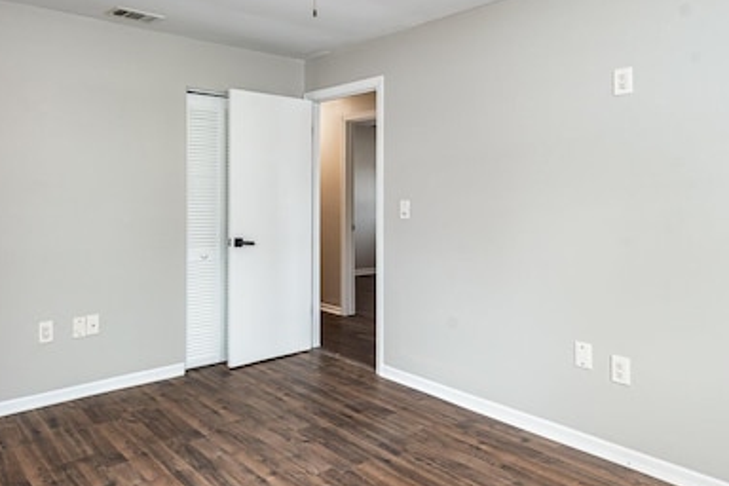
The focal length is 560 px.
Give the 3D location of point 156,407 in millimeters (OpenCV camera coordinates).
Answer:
(-1269, 985, 3421)

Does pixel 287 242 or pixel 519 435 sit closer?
pixel 519 435

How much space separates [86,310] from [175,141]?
126 centimetres

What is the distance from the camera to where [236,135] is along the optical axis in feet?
13.1

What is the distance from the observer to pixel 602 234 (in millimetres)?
2943

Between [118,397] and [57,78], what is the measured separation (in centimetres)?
202

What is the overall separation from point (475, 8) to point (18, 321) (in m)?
3.29

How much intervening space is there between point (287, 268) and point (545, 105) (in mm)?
2290

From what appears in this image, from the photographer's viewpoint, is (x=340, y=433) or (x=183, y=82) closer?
(x=340, y=433)

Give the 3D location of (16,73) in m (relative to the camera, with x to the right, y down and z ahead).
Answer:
(-2.04, -0.99, 3.03)

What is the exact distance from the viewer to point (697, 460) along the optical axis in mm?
2741

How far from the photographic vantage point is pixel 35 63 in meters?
3.10

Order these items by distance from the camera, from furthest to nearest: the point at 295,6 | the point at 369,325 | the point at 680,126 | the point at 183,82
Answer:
the point at 369,325 > the point at 183,82 > the point at 295,6 > the point at 680,126

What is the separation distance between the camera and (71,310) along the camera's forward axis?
11.2 feet

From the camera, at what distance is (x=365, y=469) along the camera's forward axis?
2.81 m

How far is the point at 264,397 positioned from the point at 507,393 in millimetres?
1460

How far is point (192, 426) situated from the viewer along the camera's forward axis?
10.4 ft

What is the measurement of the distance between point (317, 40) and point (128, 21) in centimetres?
132

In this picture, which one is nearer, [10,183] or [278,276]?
[10,183]

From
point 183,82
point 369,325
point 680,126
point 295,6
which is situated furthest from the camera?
point 369,325

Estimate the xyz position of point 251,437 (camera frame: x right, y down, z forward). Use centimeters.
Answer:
(-61, 102, 308)

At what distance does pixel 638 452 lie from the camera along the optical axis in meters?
2.91

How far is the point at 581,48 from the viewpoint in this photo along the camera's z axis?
2923mm
